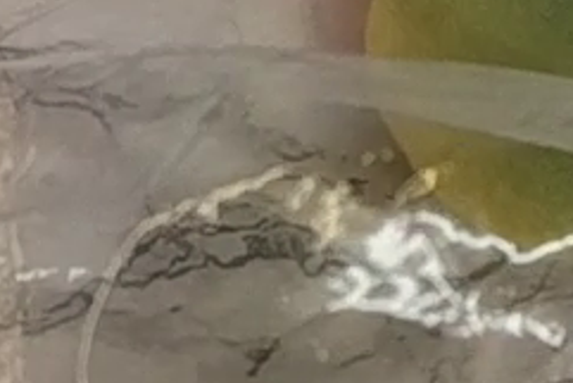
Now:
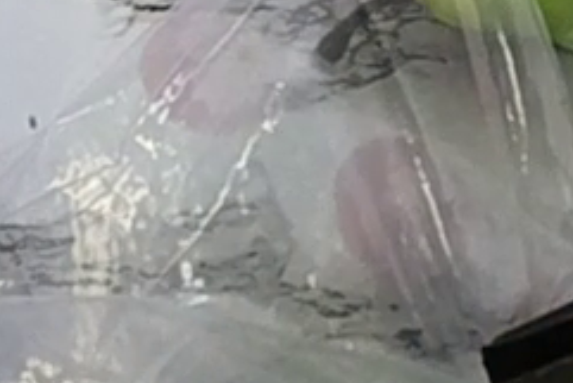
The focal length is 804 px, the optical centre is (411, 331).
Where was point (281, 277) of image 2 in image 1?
[246, 118]
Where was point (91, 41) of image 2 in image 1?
out of view
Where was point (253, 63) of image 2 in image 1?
out of view
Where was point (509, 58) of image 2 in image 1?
out of view
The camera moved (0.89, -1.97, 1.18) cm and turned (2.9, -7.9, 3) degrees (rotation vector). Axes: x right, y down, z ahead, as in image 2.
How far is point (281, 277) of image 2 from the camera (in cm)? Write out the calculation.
Match in image 1: (246, 118)
Lens distortion: too large to triangulate
Depth ≈ 12.4 cm
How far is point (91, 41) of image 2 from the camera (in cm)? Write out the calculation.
Match in image 1: out of view, so can't triangulate
Depth ≈ 11.6 cm
